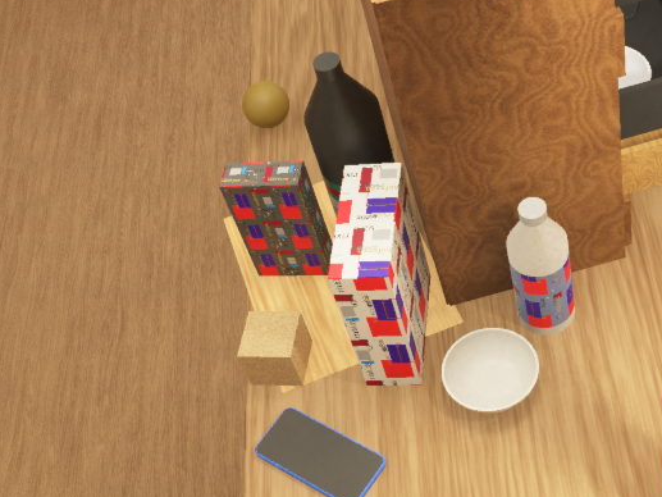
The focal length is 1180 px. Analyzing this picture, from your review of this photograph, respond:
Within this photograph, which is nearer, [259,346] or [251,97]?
[259,346]

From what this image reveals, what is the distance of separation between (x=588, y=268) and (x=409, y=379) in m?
0.261

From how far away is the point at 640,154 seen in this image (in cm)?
129.1

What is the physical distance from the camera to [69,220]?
260.3cm

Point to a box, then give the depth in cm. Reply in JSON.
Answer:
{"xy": [278, 217], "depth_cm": 141.1}

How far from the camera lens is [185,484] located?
2.126 meters

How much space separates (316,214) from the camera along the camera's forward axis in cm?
143.1

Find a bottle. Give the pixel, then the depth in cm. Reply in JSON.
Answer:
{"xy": [540, 270], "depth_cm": 127.0}

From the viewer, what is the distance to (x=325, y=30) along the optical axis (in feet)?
5.868

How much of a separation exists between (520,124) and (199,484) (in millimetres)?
1148

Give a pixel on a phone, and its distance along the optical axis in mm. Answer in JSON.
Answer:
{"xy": [320, 457], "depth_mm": 1323}

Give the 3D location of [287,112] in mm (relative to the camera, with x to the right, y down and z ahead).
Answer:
(-61, -191, 1658)

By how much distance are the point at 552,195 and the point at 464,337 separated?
19.3cm

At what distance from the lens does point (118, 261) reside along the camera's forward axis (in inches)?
98.29

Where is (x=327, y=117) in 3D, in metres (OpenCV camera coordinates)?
(-0.004, -0.145, 1.299)

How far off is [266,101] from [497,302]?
0.452 meters

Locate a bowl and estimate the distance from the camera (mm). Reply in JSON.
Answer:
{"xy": [489, 370], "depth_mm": 1348}

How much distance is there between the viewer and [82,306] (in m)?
2.441

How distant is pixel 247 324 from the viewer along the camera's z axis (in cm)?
139.1
